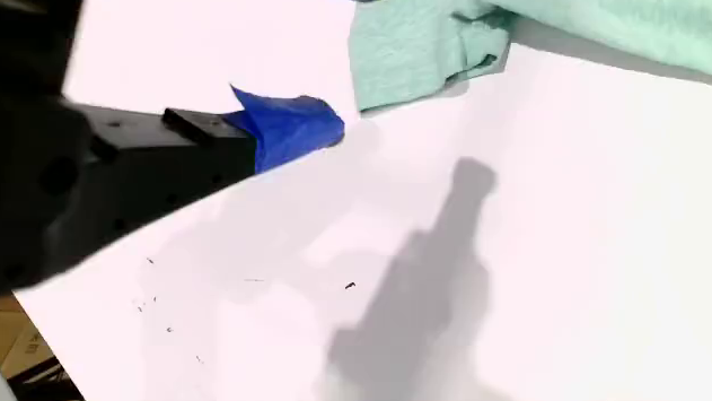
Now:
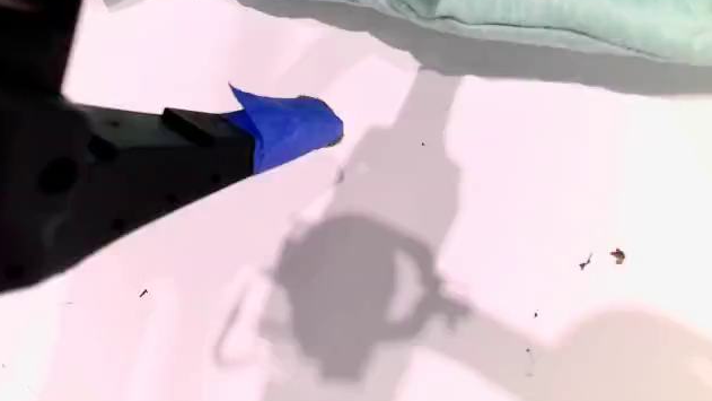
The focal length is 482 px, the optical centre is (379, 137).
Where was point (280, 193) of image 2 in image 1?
[532, 198]
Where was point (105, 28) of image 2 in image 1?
[306, 1]
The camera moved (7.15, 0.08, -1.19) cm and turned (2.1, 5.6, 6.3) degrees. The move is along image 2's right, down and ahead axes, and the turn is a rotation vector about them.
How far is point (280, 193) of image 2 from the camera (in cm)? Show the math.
In image 1: (532, 198)
Lens distortion: small
Corrected for the turn = (532, 198) rotated by (-2.1, -5.6, -6.3) degrees = (489, 200)
Parallax in x = 489 - 280 = 209 px
Pixels from centre = 489 - 379 = 110 px
Depth = (focal length * move right - pixels from centre * move ahead) / parallax = (482 * 7.15 - 110 * (-1.19)) / 209 = (3446.3 - (-130.9)) / 209 = 3577.2 / 209 = 17.1 cm
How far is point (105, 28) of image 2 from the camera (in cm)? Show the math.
In image 1: (306, 1)
Lens distortion: too large to triangulate
Depth by eye ~ 25.1 cm
